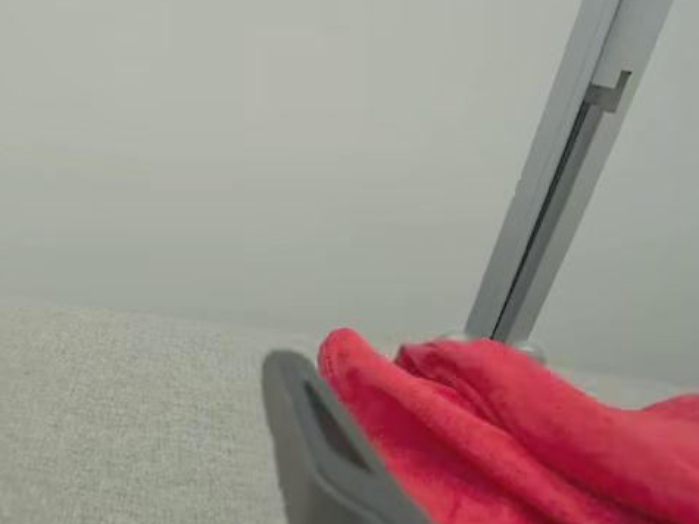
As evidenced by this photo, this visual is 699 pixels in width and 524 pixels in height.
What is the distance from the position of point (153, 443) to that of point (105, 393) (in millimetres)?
43

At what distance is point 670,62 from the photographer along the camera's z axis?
69.3 centimetres

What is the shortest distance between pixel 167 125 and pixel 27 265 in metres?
0.200

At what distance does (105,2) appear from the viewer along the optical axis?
594 millimetres

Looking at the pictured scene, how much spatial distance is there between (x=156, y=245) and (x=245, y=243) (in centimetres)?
8.5

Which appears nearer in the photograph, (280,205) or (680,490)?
(680,490)

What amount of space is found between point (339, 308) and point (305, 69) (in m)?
0.231

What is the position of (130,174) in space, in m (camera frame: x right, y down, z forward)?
(-0.199, -0.083, 0.653)

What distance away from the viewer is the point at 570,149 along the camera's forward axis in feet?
2.382

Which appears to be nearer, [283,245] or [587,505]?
[587,505]

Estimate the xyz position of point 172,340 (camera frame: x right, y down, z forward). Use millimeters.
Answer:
(-94, 43, 386)

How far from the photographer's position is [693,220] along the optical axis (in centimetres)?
75.4

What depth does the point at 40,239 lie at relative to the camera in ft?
2.171

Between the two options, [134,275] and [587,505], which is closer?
[587,505]

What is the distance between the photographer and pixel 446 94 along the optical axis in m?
0.674

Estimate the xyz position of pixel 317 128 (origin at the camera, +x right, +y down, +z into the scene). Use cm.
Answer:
(-3.0, -11.7, 66.5)

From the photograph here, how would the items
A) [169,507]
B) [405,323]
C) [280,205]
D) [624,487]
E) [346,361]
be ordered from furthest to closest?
[405,323]
[280,205]
[346,361]
[624,487]
[169,507]

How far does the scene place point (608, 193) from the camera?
2.407ft

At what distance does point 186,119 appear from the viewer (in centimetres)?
64.2

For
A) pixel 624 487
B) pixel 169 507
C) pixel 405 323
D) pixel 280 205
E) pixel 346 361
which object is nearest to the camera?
pixel 169 507

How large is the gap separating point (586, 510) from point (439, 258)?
46.3 cm

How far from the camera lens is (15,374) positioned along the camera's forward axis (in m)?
0.310
